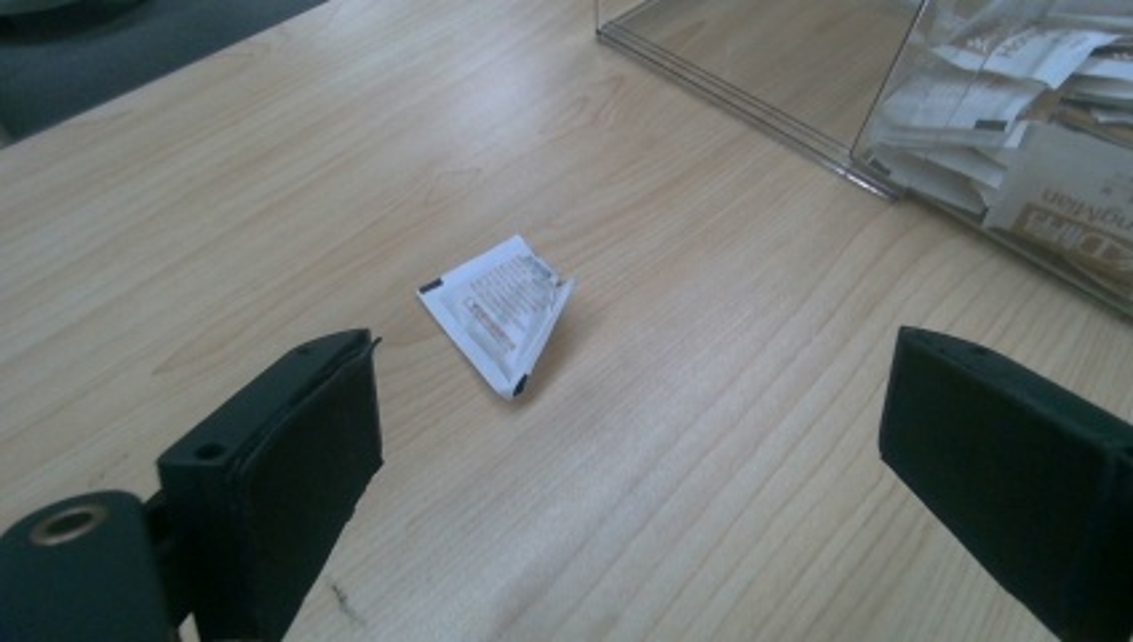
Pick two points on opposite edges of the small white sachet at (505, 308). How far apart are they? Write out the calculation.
True size: about 4.6 cm
Endpoints: (461, 347), (552, 269)
Size in the image = sqrt((552 - 461)^2 + (347 - 269)^2) = 120 px
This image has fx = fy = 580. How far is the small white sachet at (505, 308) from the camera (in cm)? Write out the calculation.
Distance from the camera = focal length * true size / size in the image = 580 * 4.6 / 120 = 22.2 cm
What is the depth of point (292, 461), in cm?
6.8
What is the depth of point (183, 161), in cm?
28.4
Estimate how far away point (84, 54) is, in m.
1.38
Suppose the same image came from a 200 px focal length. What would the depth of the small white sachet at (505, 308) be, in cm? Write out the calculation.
Distance from the camera = focal length * true size / size in the image = 200 * 4.6 / 120 = 7.7 cm
